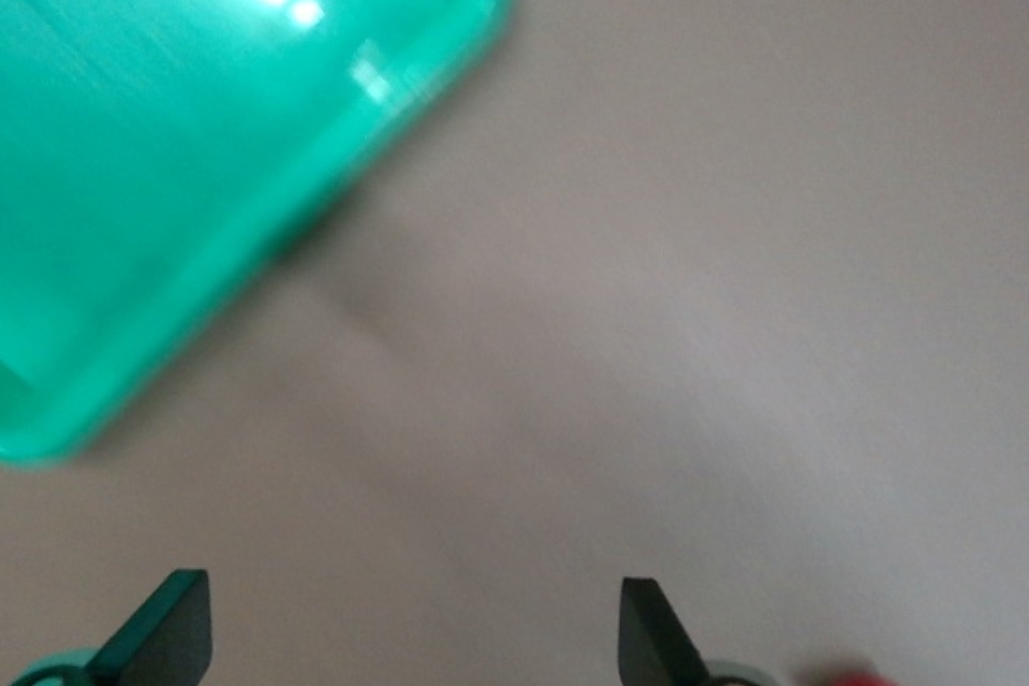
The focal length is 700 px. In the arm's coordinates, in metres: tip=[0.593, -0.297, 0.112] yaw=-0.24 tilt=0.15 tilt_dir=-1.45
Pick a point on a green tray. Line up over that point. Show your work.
Green tray: pixel (128, 99)
Spot straight below the gripper: (417, 443)
Gap right in the image ~ -0.095 m
Gap up in the image ~ 0.131 m
Image right, in the arm's axes = (cos(yaw), sin(yaw)) = (cos(-0.24), sin(-0.24)) = (0.971, -0.238)
Image up, in the arm's axes = (-sin(yaw), cos(yaw)) = (0.238, 0.971)
Move = gap right * image right + gap up * image up = -0.095 * (0.971, -0.238) + 0.131 * (0.238, 0.971) = (-0.061, 0.150) m
New position = tip + move = (0.593, -0.297) + (-0.061, 0.150) = (0.532, -0.147) m
Distance to move = sqrt((-0.061)**2 + 0.150**2) = 0.162 m
Lined up already (within 0.02 m)? 0.162 >= 0.02, so no
